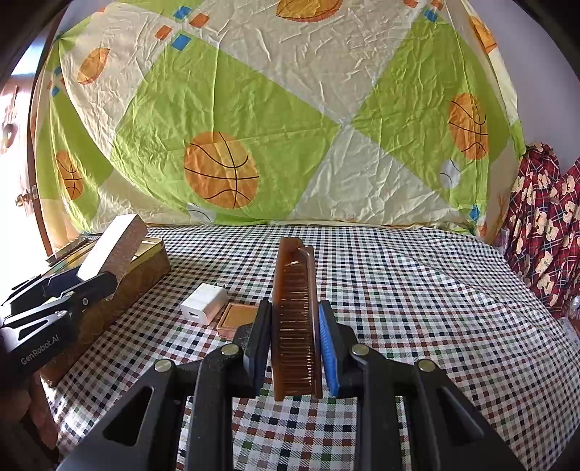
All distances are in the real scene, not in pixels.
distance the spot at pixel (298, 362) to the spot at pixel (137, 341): 200 millimetres.
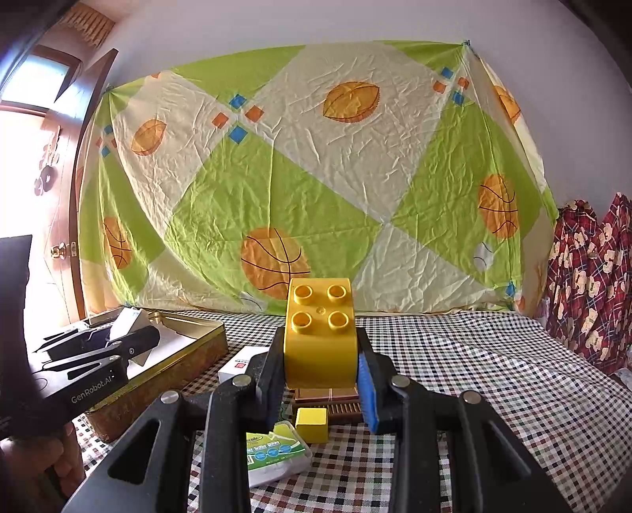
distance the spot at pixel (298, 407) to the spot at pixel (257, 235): 374 millimetres.
